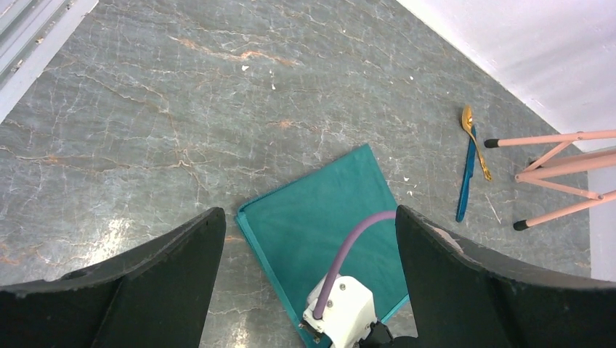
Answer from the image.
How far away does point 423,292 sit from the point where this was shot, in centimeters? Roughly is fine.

11

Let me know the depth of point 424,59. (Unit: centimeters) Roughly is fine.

63

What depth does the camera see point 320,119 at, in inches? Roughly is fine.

19

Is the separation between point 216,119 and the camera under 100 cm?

Yes

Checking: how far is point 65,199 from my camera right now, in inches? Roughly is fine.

13

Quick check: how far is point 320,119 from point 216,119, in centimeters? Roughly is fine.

16

